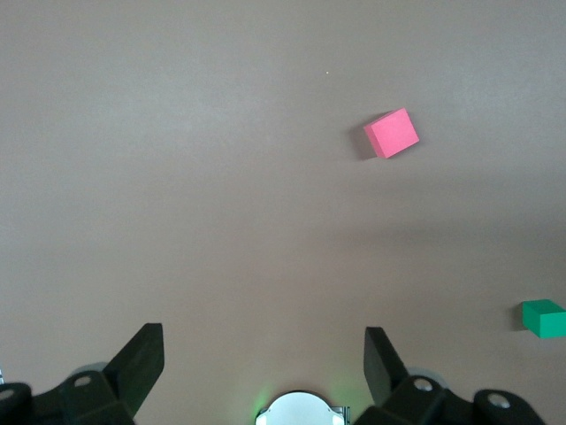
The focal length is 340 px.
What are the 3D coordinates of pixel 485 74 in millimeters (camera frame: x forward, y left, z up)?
(574, -338, 239)

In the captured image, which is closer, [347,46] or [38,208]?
[347,46]

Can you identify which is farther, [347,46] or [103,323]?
[103,323]

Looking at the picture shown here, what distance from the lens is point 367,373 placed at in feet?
0.477

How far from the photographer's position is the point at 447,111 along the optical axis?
0.589 m

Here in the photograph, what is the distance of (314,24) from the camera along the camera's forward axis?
566 mm

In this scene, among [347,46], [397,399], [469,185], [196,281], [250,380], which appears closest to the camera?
[397,399]

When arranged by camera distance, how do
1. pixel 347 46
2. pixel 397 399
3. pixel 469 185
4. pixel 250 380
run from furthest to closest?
pixel 250 380, pixel 469 185, pixel 347 46, pixel 397 399

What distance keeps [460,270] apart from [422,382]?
62.2 cm

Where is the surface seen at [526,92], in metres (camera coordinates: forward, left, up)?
(0.578, -0.410, 0.210)

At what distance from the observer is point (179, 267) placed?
66.7 cm

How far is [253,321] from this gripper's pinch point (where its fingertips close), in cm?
54.7

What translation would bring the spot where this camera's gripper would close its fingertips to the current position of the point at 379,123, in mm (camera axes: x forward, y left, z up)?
(378, -159, 209)

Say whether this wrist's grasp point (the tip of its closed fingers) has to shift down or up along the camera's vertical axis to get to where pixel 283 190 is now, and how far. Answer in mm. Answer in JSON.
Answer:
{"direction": "up", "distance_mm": 109}

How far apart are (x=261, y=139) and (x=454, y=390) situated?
64.4 cm

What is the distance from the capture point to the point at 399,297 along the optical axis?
66.7 cm

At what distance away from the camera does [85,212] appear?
64.9cm

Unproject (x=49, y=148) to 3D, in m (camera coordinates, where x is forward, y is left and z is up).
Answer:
(0.625, 0.434, 0.125)

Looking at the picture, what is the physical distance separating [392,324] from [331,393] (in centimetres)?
20.0

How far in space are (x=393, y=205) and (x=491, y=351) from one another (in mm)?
371

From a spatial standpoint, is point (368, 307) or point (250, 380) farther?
point (250, 380)

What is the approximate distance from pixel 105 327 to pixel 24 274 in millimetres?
191

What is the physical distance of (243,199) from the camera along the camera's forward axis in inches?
24.96

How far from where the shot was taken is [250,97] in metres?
0.595

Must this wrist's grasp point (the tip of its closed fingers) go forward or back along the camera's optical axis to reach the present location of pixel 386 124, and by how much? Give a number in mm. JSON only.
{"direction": "forward", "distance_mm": 378}

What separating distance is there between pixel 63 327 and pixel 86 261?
0.523ft

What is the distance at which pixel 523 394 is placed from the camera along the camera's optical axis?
2.317 feet
